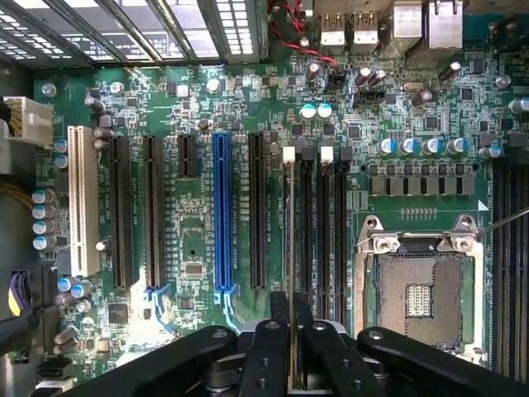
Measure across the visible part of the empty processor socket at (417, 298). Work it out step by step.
Actual size: about 4.9 cm
Endpoints: (378, 298), (460, 300)
Size in pixels = sqrt((460 - 378)^2 + (300 - 298)^2) = 82 px
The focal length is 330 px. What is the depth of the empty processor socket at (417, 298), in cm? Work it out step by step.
Depth = focal length * actual size / size in pixels = 330 * 4.9 / 82 = 19.7 cm
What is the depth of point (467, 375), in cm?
7.9
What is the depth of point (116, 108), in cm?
19.5
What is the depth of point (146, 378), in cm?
7.7
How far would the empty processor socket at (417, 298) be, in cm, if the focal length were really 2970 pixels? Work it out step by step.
Depth = focal length * actual size / size in pixels = 2970 * 4.9 / 82 = 177.5 cm
